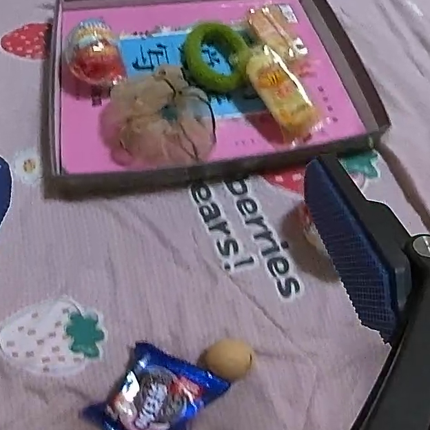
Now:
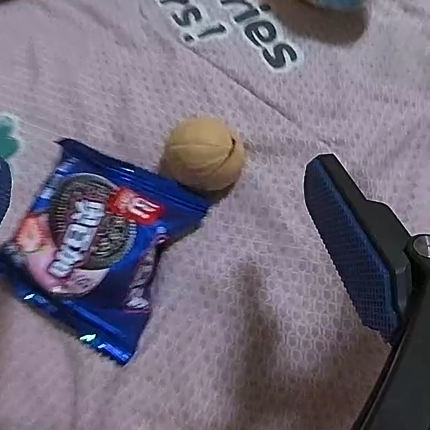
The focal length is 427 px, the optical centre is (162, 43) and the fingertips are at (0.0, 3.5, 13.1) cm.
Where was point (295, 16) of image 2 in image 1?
[304, 254]
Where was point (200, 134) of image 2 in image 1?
[230, 354]
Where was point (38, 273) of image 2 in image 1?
[127, 426]
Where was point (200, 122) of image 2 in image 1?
[230, 341]
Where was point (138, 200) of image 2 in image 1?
[189, 385]
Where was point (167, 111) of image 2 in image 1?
[208, 324]
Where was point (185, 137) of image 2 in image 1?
[220, 353]
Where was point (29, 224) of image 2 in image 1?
[120, 395]
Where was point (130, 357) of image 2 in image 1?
out of view
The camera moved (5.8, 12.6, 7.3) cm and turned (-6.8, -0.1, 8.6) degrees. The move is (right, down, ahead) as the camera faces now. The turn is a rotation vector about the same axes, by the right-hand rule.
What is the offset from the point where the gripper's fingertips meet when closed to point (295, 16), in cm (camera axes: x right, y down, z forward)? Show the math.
In image 1: (304, 254)
Lens distortion: too large to triangulate
Depth by eye ≈ 23.3 cm
Right of the camera ≈ 7.5 cm
Down from the camera ≈ -1.5 cm
Offset = (right, down, depth) - fingertips = (7.5, -1.5, 23.3) - (0.0, 3.5, 13.1) = (7.5, -5.0, 10.2) cm
Between the fingers? no
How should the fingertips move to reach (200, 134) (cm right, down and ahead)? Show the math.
In image 1: (230, 354)
Lens distortion: too large to triangulate
Depth by eye ≈ 16.7 cm
Right of the camera = (x - centre x) · depth / focal length = (200 - 162) · 16.7 / 427 = 1.5 cm
Down from the camera = (y - centre y) · depth / focal length = (134 - 43) · 16.7 / 427 = 3.6 cm
Offset = (right, down, depth) - fingertips = (1.5, 3.6, 16.7) - (0.0, 3.5, 13.1) = (1.5, 0.1, 3.6) cm
Between the fingers? no
